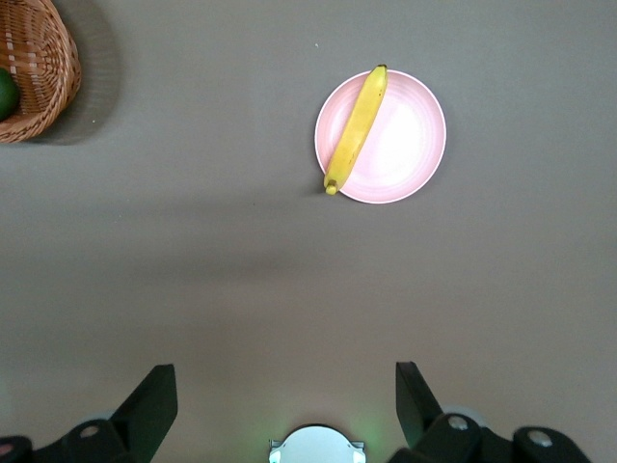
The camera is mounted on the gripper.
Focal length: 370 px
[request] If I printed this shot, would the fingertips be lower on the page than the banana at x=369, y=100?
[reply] Yes.
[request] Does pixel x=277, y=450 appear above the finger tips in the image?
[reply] No.
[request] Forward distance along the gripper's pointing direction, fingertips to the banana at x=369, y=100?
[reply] The banana at x=369, y=100 lies ahead of the gripper tips, along the gripper axis, by 38.0 cm.
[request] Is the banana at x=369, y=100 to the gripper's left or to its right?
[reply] To line up with the banana at x=369, y=100, the gripper must shift right.
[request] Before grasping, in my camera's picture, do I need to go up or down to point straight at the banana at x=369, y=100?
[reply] Per the wrist feed, pointing the jaws at the banana at x=369, y=100 needs a move up.
